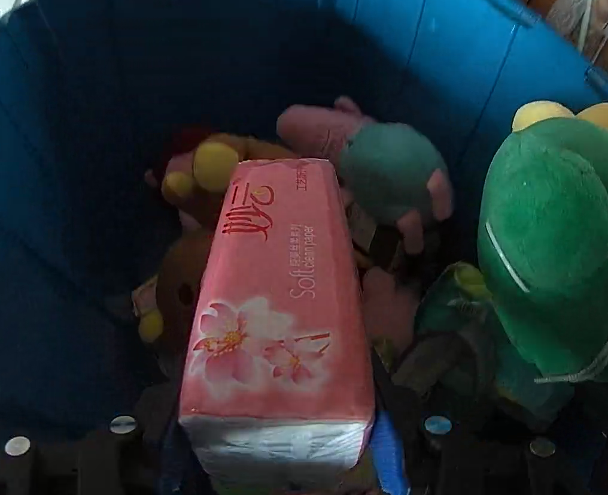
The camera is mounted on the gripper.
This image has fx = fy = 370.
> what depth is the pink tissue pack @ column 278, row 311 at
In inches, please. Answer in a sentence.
The depth is 3.7 inches.
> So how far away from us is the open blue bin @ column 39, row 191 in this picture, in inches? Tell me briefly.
Roughly 8.0 inches.
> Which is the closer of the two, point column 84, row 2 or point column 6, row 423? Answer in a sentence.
Point column 6, row 423 is closer to the camera.
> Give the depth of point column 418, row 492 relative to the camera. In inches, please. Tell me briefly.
2.5 inches.
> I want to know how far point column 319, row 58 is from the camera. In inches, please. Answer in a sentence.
It's 17.2 inches away.
